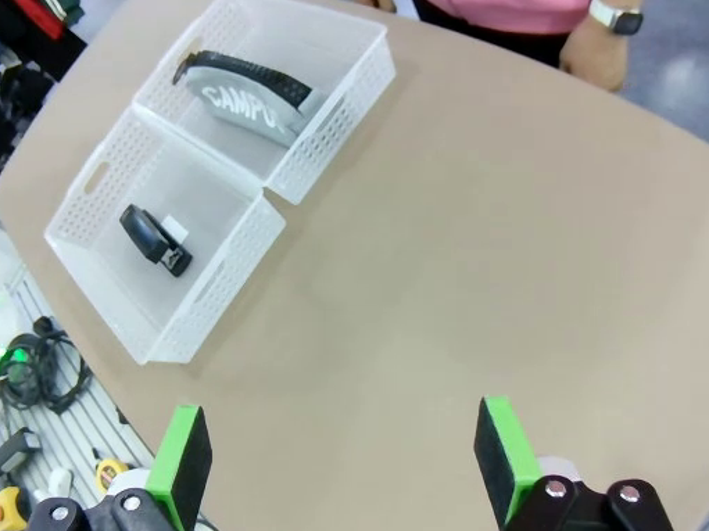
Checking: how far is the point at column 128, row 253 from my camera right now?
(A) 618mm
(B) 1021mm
(A) 618mm
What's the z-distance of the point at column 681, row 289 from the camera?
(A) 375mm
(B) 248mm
(A) 375mm
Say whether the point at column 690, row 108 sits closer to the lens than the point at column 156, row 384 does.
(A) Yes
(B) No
(B) No
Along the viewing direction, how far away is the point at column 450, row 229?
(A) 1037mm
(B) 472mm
(B) 472mm
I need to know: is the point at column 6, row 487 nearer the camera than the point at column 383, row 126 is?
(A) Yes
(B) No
(B) No
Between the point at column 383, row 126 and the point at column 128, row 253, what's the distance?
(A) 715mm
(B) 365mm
(B) 365mm
